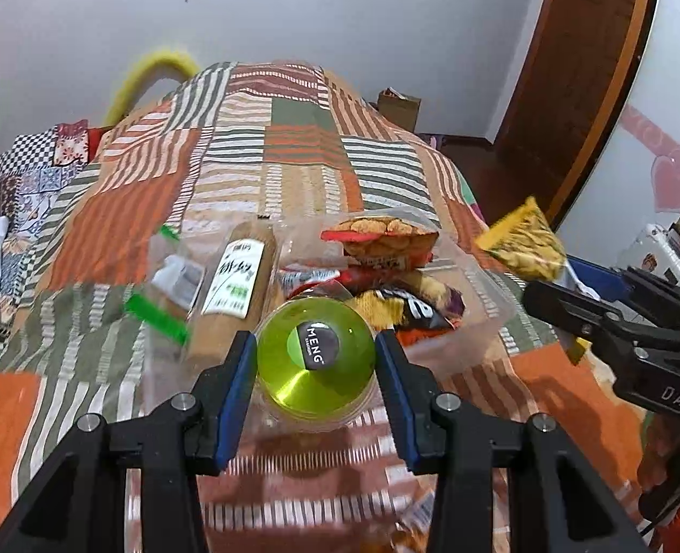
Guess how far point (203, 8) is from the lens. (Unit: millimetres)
920
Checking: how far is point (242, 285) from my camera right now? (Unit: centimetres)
17.8
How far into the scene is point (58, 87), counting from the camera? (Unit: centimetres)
83.7
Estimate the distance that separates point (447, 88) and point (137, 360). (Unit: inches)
81.4
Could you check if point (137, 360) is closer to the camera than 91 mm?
no
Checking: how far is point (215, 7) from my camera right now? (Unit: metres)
0.936
